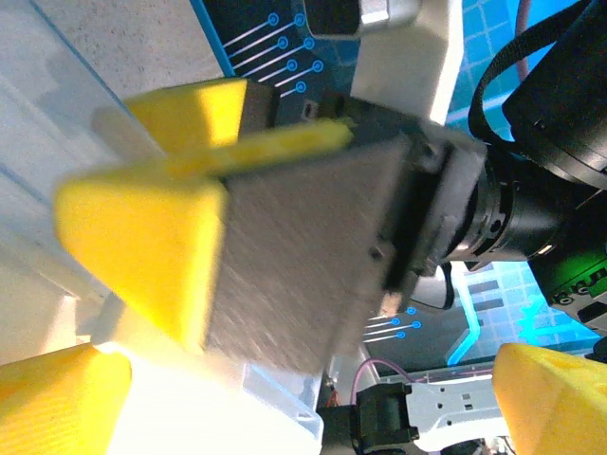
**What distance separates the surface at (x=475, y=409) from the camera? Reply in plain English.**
The camera is separated from the surface at (x=475, y=409) by 405 mm.

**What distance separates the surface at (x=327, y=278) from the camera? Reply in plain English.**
The camera is separated from the surface at (x=327, y=278) by 78 mm.

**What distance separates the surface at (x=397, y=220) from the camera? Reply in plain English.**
The camera is separated from the surface at (x=397, y=220) by 95 mm.

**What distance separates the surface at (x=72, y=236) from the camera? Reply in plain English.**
The camera is separated from the surface at (x=72, y=236) by 73 mm.

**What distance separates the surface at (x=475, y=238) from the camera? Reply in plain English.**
The camera is separated from the surface at (x=475, y=238) by 152 mm.

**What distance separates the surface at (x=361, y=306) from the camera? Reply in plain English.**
The camera is separated from the surface at (x=361, y=306) by 88 mm.

